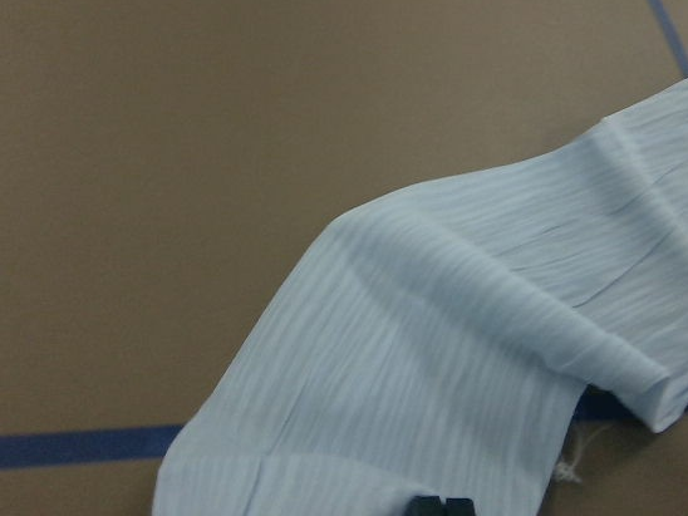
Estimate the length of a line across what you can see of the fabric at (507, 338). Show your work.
True span ≈ 12.6 cm
Edge pixels: (441, 180), (557, 455)
Span in the image = sqrt((557 - 441)^2 + (455 - 180)^2) = 298 px
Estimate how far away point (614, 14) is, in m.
0.372
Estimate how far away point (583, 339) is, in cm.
22.5
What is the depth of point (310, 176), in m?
0.258
